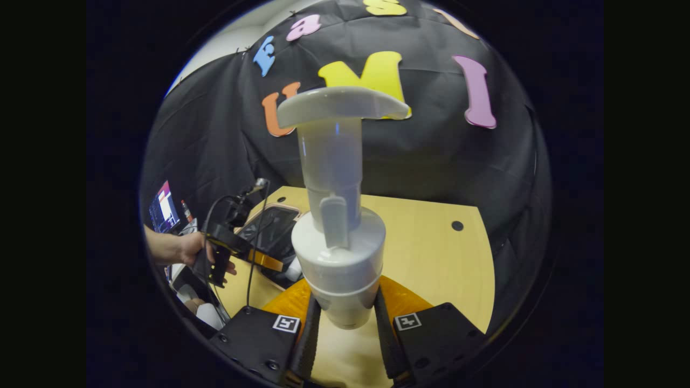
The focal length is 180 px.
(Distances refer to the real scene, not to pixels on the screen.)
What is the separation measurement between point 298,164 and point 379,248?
2.957 feet

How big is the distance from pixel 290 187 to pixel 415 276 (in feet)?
2.675

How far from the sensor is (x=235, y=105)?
68.4 centimetres

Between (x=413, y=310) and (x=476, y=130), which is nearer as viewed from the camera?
(x=413, y=310)

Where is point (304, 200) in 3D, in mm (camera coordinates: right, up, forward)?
(-175, 56, 812)

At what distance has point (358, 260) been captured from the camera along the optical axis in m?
0.072

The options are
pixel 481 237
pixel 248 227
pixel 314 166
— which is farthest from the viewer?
pixel 248 227

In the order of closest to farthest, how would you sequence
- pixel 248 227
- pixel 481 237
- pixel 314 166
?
pixel 314 166
pixel 481 237
pixel 248 227

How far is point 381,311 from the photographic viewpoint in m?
0.088

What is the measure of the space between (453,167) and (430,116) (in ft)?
0.837

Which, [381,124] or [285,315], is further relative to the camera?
[381,124]

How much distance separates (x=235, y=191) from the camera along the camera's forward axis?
3.113ft

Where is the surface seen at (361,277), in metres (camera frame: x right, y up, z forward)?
(0.009, -0.036, 0.079)

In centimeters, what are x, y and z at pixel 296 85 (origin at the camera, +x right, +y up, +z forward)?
(-22.4, 70.1, 65.1)

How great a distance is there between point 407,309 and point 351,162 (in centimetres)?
9.6

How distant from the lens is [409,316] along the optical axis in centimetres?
7.2

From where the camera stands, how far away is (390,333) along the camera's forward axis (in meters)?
0.065

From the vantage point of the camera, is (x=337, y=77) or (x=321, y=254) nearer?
(x=321, y=254)

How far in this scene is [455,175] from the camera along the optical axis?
632 mm

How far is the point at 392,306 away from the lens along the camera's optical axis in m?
0.091

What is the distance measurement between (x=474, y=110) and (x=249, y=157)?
44.29 inches

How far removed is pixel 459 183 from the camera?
643 mm

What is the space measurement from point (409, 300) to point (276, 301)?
87 mm
